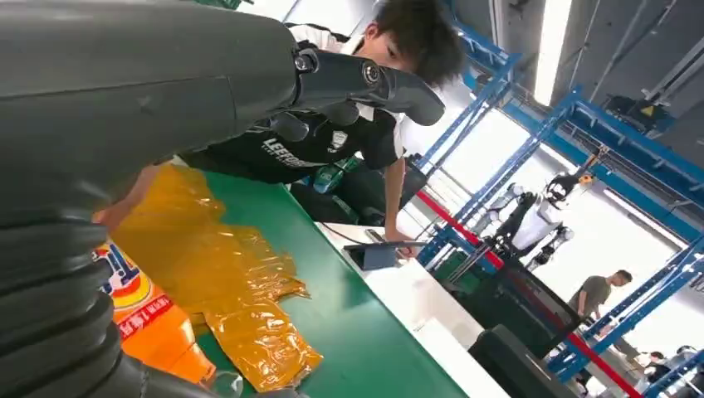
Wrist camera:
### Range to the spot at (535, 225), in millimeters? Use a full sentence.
Along the camera's viewing axis, the spot at (535, 225) is 2333 mm out.

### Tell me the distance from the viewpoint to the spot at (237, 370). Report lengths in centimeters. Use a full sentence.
From the viewpoint of this photo, the spot at (237, 370) is 36.3 cm away.

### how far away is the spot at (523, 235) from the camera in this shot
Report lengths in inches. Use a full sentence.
From the viewpoint of this photo, the spot at (523, 235) is 92.7 in away.

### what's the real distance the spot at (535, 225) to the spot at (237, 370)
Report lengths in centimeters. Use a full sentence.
The 3D distance between the spot at (535, 225) and the spot at (237, 370) comes to 235.7 cm.

